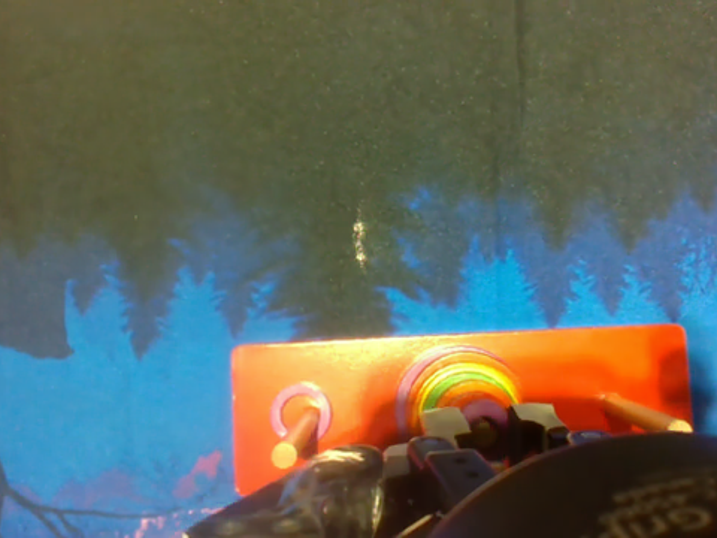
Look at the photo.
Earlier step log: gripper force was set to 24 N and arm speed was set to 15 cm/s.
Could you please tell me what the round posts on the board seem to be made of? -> They seem to be made of wood.
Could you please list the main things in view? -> Red-orange board, pegs, colourful rings, gripper, patterned blue and dark surface
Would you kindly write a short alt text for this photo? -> A robot gripper reaches over a stack of colourful rings on a red-orange peg board.
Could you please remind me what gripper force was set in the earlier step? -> The gripper force was set to 24 N.
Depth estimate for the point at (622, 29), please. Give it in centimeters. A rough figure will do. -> Roughly 28 cm
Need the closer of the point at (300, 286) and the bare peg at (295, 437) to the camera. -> The bare peg at (295, 437)
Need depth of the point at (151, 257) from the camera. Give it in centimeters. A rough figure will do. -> Roughly 28 cm
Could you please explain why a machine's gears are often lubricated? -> Lubrication reduces friction and wear between the gear teeth and helps carry away heat.
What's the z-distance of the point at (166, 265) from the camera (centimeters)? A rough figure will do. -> Roughly 28 cm
